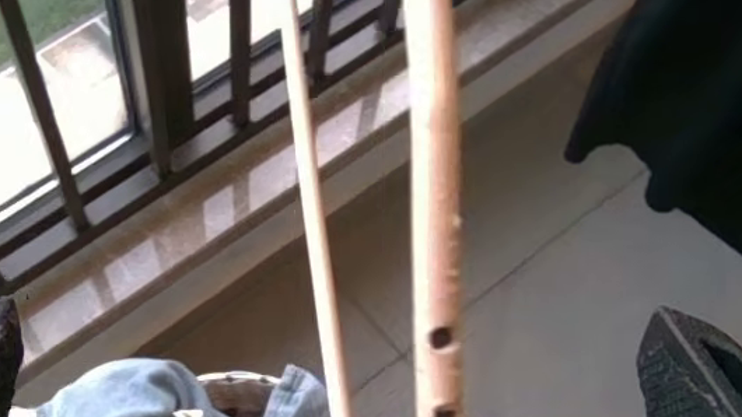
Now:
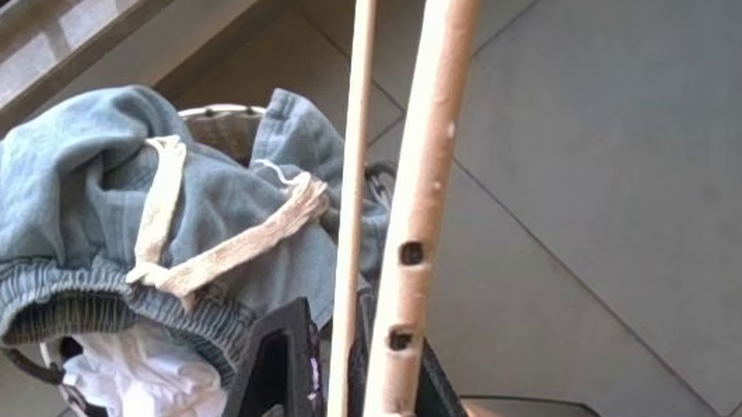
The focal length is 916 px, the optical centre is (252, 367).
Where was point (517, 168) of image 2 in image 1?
[498, 413]
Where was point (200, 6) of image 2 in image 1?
[227, 258]
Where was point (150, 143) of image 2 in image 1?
[177, 416]
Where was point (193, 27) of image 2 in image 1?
[219, 274]
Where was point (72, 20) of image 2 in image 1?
[117, 276]
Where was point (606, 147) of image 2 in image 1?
[579, 400]
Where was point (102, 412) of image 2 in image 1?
out of view
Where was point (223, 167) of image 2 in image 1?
out of view
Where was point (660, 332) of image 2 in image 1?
out of view
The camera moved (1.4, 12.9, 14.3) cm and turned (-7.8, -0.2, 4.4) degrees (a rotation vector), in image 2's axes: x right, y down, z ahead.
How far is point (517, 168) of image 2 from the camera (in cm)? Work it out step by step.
Match in image 1: (498, 413)
Lens distortion: small
Without the rotation = (498, 413) rotated by (7.8, 0.2, -4.4) degrees = (500, 269)
Parallax in y = 269 − 168 = 101 px
Pixels from centre = 269 − 367 = -98 px
Depth = (focal length × move down − pixels from centre × move ahead) / parallax = (916 × 12.9 − (-98) × 14.3) / 101 = (11816.4 − (-1401.4)) / 101 = 13217.8 / 101 = 130.9 cm
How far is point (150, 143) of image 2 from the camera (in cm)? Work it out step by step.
Match in image 1: (177, 416)
Lens distortion: small
Without the rotation = (177, 416) rotated by (7.8, 0.2, -4.4) degrees = (179, 297)
Parallax in y = 297 − 143 = 154 px
Pixels from centre = 297 − 367 = -70 px
Depth = (focal length × move down − pixels from centre × move ahead) / parallax = (916 × 12.9 − (-70) × 14.3) / 154 = (11816.4 − (-1001)) / 154 = 12817.4 / 154 = 83.2 cm
